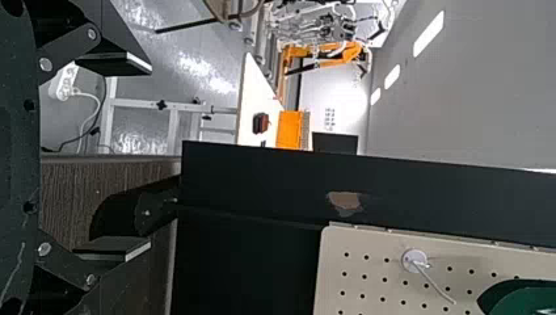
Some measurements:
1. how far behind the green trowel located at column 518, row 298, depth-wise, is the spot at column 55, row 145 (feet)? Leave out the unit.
2.9
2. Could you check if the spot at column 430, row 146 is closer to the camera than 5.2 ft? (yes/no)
No.
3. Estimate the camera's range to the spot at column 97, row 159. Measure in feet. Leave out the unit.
1.1
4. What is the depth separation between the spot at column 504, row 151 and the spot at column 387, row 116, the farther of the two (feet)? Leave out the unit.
7.9
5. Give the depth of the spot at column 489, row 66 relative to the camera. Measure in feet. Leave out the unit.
7.8
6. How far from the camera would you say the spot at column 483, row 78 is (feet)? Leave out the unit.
7.9
